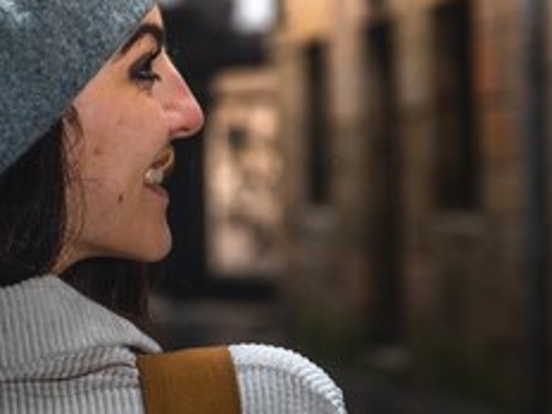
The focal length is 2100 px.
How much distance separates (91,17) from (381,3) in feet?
37.1

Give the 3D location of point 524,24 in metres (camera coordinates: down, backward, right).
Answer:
(-0.84, -9.73, 1.14)

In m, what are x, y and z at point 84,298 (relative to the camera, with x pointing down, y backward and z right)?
(0.05, -1.24, -0.11)

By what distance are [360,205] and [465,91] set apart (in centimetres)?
159

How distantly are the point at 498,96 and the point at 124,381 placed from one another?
9259 millimetres

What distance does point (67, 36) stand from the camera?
4.01 feet

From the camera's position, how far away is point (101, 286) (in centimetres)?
135

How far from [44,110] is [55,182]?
5cm

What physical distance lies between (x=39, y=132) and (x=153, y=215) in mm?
132

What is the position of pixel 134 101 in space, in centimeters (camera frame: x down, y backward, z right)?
(-6, -129, -9)

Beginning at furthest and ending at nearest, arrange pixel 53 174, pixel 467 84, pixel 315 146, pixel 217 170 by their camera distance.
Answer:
pixel 217 170
pixel 315 146
pixel 467 84
pixel 53 174

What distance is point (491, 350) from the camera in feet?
34.9

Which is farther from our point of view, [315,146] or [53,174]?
[315,146]

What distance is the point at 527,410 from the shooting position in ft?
33.0

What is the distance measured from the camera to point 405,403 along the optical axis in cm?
1129

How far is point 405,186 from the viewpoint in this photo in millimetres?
12043

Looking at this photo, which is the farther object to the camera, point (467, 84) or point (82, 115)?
point (467, 84)

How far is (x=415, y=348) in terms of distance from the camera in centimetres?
1193

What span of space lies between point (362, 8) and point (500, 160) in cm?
262

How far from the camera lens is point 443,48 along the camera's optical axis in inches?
452

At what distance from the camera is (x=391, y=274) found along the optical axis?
12893 millimetres

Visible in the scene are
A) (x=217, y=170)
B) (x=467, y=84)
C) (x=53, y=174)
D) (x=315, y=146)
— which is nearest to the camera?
(x=53, y=174)
